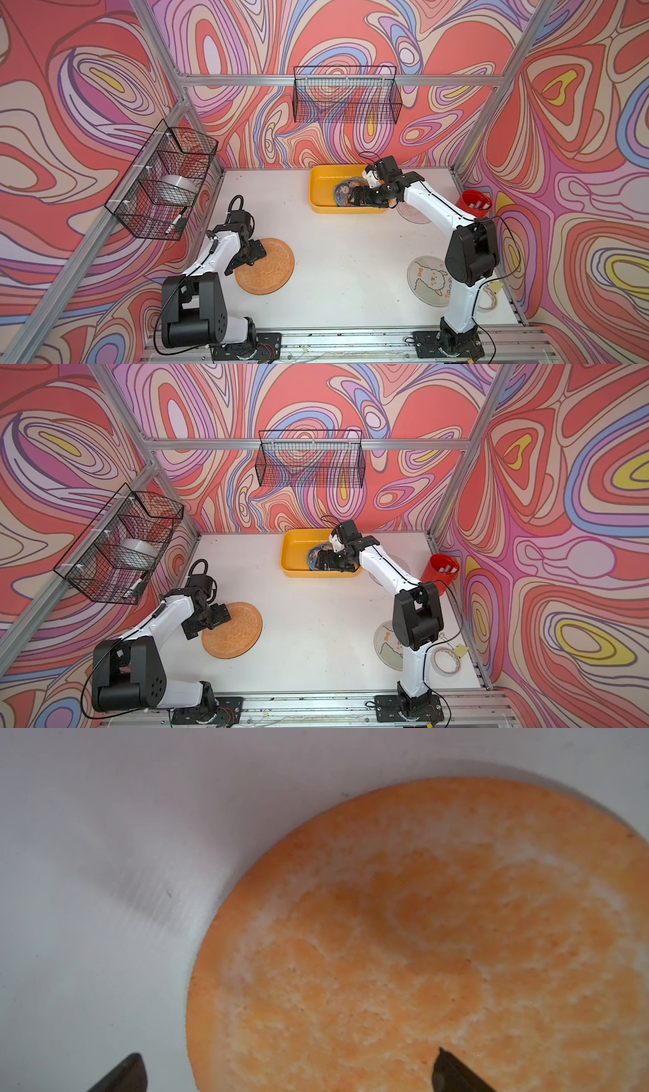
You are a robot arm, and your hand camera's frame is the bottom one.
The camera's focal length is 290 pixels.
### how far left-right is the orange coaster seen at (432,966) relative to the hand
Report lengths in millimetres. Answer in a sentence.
Seen from the wrist camera, the orange coaster seen at (432,966) is offset from the fingertips by 61 millimetres right.

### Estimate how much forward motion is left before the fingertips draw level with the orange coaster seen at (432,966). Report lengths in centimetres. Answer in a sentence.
Moving straight along its axis, the tool tip reaches the level of the orange coaster seen at (432,966) after 3.5 centimetres.

